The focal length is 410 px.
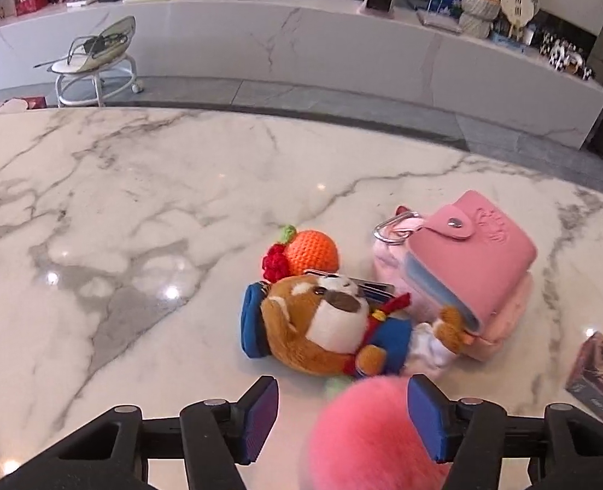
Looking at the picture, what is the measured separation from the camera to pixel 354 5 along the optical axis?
127.0cm

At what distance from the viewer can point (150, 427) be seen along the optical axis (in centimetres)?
9.0

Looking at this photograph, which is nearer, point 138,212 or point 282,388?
point 282,388

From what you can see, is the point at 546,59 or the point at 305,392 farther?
the point at 546,59

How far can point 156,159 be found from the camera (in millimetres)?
398

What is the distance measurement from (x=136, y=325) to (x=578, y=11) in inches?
75.24

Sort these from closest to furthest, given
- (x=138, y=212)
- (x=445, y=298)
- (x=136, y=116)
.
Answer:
1. (x=445, y=298)
2. (x=138, y=212)
3. (x=136, y=116)

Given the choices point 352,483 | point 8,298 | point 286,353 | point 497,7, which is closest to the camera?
point 352,483

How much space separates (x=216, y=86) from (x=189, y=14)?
29.2cm

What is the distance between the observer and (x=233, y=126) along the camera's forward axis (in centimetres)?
45.0

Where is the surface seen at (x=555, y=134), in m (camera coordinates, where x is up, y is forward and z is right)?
(0.493, 1.425, 1.034)

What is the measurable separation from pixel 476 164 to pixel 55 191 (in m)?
0.47

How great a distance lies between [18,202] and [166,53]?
1.21 meters

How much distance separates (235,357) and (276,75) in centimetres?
133.0

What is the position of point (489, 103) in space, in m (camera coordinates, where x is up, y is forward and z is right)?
(0.564, 1.388, 0.701)

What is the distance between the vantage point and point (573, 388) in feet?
0.83

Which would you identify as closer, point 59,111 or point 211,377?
point 211,377

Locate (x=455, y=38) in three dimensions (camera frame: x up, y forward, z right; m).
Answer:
(0.738, 1.225, 0.510)

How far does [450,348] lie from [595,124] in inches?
73.34

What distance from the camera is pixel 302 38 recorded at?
1.29 meters

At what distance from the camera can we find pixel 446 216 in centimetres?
27.7

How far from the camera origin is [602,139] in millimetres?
1435

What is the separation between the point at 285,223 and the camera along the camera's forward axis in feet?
1.15
